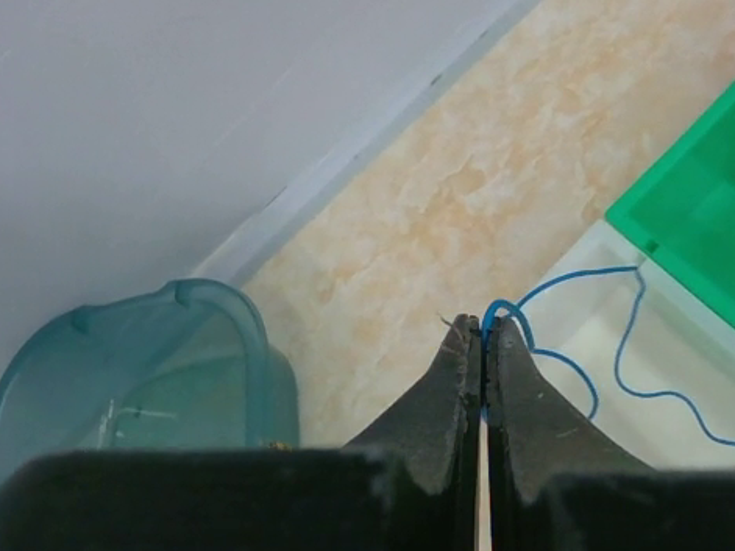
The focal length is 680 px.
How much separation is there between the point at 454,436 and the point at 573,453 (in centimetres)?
1.5

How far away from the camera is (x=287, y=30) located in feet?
1.620

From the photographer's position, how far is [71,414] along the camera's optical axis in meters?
0.601

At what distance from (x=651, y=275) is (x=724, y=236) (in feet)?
0.321

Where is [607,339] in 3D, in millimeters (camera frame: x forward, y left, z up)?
(423, -157, -42)

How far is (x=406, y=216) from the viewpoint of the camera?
0.538 metres

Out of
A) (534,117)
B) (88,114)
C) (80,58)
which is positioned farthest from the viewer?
(534,117)

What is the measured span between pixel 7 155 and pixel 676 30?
0.468 meters

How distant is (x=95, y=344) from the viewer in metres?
0.573

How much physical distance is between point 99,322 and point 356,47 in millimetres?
291

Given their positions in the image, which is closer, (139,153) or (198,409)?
(139,153)

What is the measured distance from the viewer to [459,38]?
564 mm

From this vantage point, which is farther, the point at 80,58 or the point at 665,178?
the point at 80,58

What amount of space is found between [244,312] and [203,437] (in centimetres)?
14.2

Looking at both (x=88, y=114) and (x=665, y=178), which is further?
(x=88, y=114)

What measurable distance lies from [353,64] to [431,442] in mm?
499

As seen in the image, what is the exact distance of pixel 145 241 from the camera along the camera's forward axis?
0.570 m

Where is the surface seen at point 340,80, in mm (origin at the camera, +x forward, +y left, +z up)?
(548, 19, 157)

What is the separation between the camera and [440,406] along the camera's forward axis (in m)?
0.093

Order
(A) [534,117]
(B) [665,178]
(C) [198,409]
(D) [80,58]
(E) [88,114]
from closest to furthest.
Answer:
(B) [665,178], (D) [80,58], (E) [88,114], (A) [534,117], (C) [198,409]

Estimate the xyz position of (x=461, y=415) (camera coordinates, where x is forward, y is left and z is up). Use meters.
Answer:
(0.090, -0.013, -0.019)

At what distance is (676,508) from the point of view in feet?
0.100

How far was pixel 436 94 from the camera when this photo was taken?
0.563 meters
